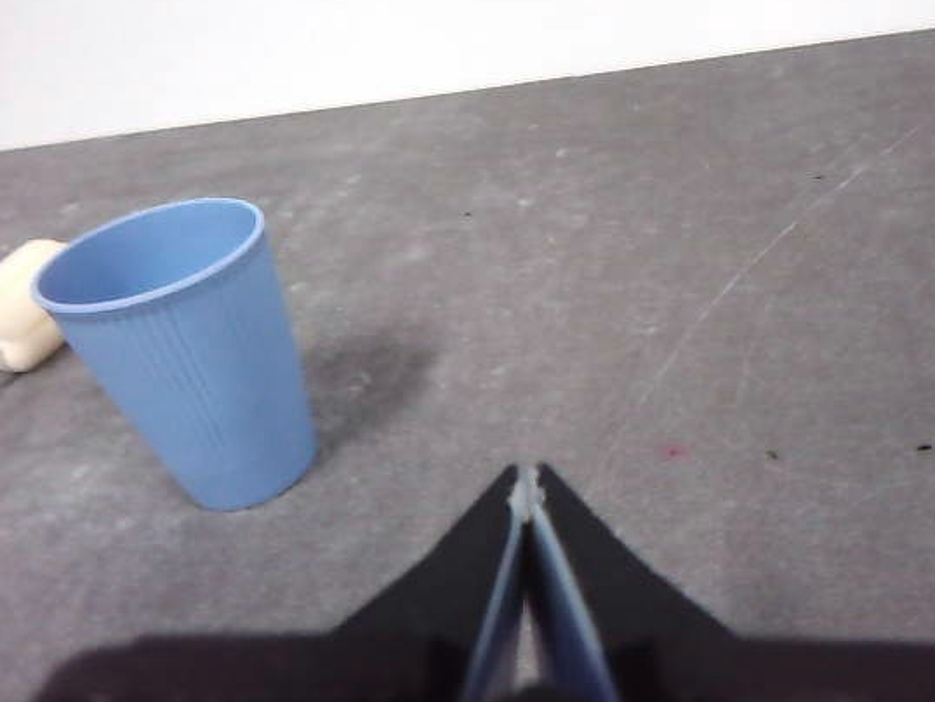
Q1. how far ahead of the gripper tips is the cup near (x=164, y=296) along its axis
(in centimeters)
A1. 12.4 centimeters.

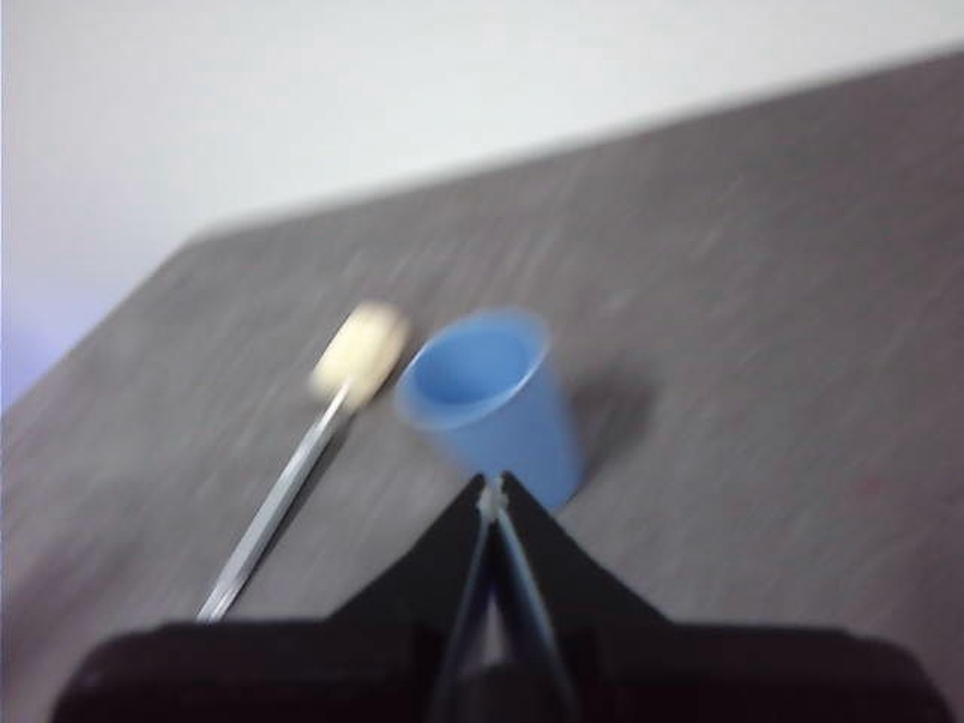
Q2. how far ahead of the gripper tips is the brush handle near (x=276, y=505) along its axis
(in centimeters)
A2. 30.2 centimeters.

